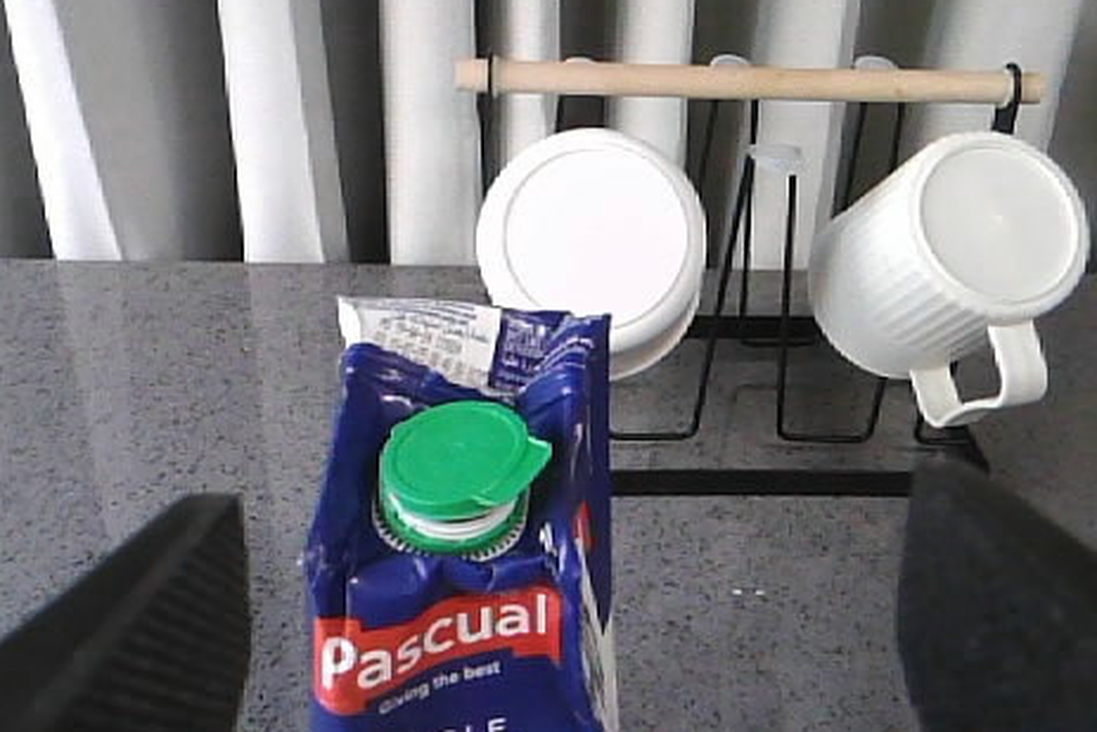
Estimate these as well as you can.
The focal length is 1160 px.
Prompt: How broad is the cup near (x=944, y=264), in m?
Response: 0.111

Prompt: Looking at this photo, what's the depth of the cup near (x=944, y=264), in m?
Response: 0.424

